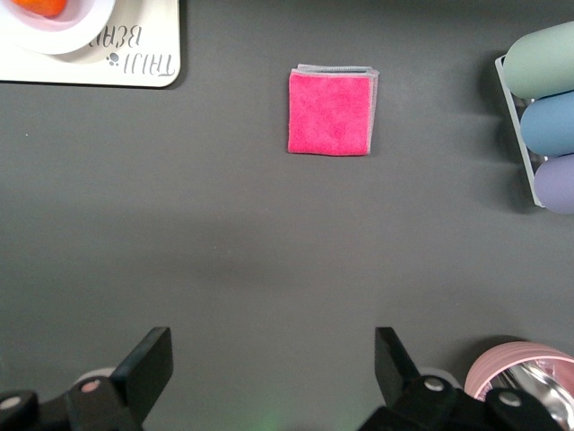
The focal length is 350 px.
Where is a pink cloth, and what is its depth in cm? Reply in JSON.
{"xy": [332, 99], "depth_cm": 49.5}
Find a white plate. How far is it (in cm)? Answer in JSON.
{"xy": [60, 35], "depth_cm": 51.8}
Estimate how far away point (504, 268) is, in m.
0.542
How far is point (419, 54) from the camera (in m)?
0.484
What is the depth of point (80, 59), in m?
0.525
